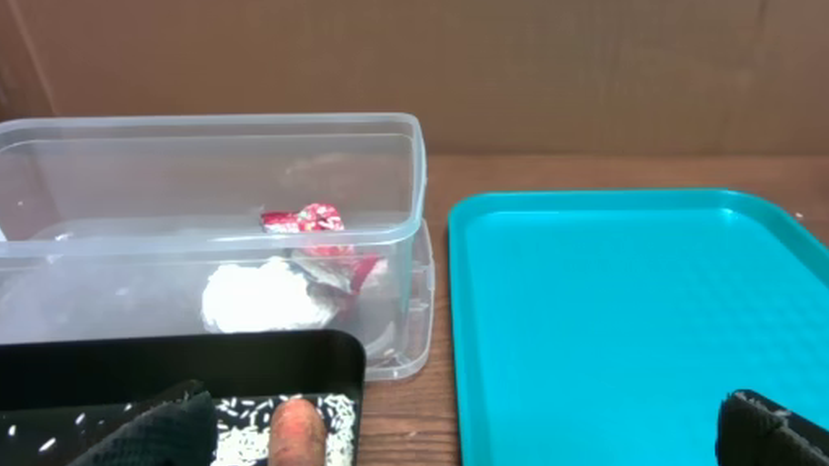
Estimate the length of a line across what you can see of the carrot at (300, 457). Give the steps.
Actual span ≈ 2.5 cm
Endpoints: (269, 456), (324, 459)
Span in the image = √((324 − 269)² + (459 − 456)²) = 55 px
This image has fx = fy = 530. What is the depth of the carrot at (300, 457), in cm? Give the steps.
Depth = focal length × actual span / span in the image = 530 × 2.5 / 55 = 24.1 cm
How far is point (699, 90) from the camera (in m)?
0.59
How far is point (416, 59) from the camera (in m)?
0.57
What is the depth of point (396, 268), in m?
0.28
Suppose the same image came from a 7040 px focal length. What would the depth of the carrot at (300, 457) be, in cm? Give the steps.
Depth = focal length × actual span / span in the image = 7040 × 2.5 / 55 = 320.0 cm
